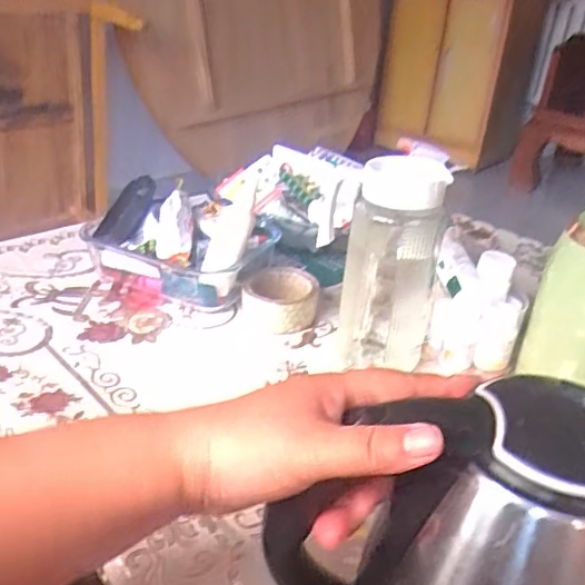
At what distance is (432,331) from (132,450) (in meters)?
0.434

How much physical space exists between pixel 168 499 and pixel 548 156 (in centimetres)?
267.8

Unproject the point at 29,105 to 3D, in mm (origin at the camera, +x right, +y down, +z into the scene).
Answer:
(-725, -516, 1729)

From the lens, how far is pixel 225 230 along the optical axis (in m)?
0.717

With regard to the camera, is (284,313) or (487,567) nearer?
(487,567)

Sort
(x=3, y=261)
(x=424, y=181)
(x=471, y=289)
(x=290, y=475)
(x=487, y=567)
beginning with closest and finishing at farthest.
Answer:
(x=290, y=475) → (x=487, y=567) → (x=424, y=181) → (x=471, y=289) → (x=3, y=261)

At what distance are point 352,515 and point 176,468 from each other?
92 mm

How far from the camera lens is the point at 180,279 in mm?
723

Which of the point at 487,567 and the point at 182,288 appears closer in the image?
the point at 487,567

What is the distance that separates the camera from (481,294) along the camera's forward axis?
0.638 meters

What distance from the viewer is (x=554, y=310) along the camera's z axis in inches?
23.74

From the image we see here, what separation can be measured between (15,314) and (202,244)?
0.220 metres

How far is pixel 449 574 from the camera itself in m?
0.326

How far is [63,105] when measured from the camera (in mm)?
1796

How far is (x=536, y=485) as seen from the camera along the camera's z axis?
26.8 cm

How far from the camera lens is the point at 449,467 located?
0.291m

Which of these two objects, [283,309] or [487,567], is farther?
[283,309]

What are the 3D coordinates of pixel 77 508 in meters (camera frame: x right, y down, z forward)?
(-0.097, 0.098, 0.282)

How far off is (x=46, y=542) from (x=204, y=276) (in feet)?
1.391

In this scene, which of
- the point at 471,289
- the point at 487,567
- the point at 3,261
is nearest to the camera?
the point at 487,567

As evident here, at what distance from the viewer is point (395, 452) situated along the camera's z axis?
269 mm

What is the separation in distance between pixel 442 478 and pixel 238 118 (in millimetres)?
2014

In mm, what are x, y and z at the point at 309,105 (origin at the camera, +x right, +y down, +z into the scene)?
(66, -726, 2450)
